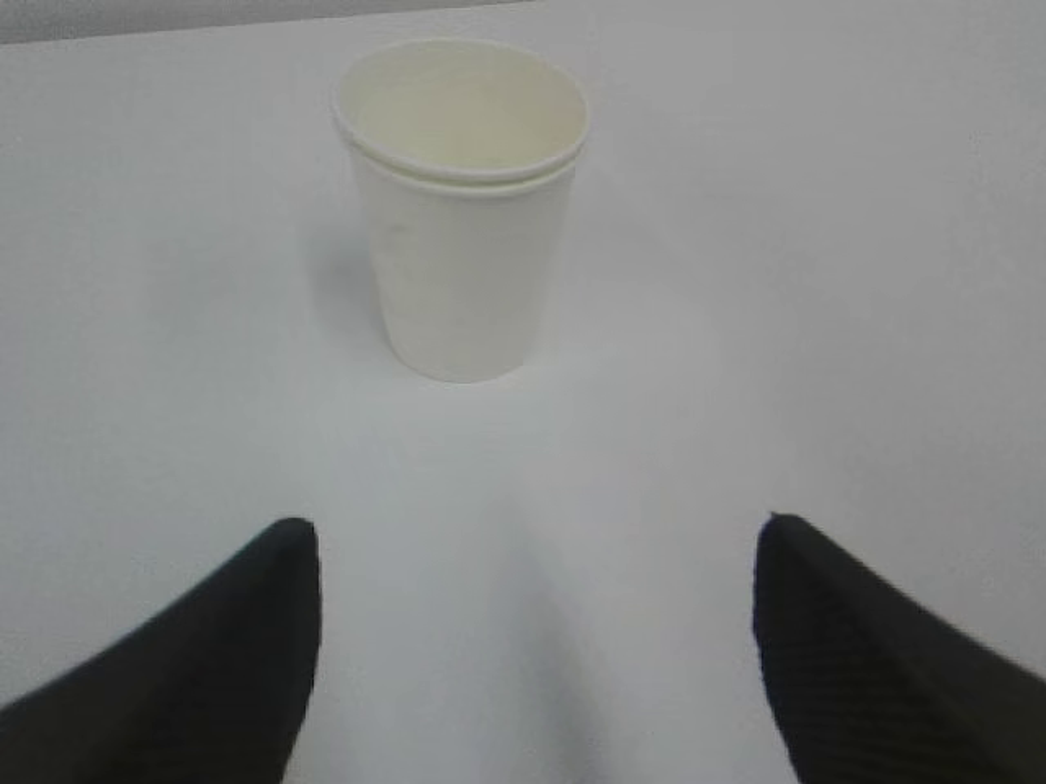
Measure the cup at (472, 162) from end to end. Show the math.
Physical span ≈ 9.8 cm
Endpoints: (443, 40), (521, 362)
Span in the image = √((521 − 443)² + (362 − 40)²) = 331 px
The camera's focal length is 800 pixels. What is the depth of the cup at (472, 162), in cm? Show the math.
Distance from the camera = focal length × physical span / span in the image = 800 × 9.8 / 331 = 23.7 cm
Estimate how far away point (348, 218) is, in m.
0.310
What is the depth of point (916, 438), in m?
0.249
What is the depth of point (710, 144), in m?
0.363
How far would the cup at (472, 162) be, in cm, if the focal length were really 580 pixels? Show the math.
Distance from the camera = focal length × physical span / span in the image = 580 × 9.8 / 331 = 17.2 cm
